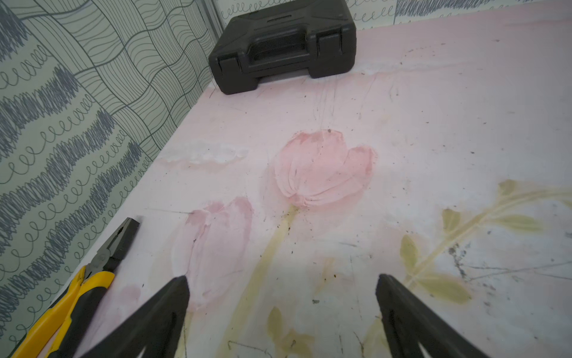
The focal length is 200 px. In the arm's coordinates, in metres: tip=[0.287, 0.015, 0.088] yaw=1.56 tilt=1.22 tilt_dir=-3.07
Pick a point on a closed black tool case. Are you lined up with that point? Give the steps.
Closed black tool case: at (284, 47)
Going straight down, the gripper lands at: (304, 316)
Offset right in the picture ≈ 0.001 m
Offset up in the picture ≈ 0.340 m
Picture right, in the arm's axes = (cos(yaw), sin(yaw)) = (cos(1.56), sin(1.56)) = (0.011, 1.000)
Picture up, in the arm's axes = (-sin(yaw), cos(yaw)) = (-1.000, 0.011)
Move = offset right × picture right + offset up × picture up = 0.001 × (0.011, 1.000) + 0.340 × (-1.000, 0.011) = (-0.340, 0.005) m
Target = tip + move = (0.287, 0.015) + (-0.340, 0.005) = (-0.053, 0.020) m
Length of the move = √((-0.340)² + 0.005²) = 0.340 m
Lined up (within 0.02 m)? 0.340 ≥ 0.02, so no
